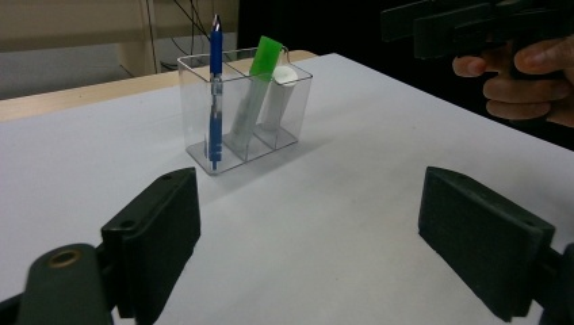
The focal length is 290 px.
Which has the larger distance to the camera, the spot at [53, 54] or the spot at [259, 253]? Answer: spot at [53, 54]
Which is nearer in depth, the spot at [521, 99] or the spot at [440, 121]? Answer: spot at [521, 99]
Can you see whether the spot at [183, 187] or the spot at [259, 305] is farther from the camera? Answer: spot at [259, 305]
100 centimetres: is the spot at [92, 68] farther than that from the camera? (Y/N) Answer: Y
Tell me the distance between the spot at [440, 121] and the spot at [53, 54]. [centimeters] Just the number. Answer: 252.9
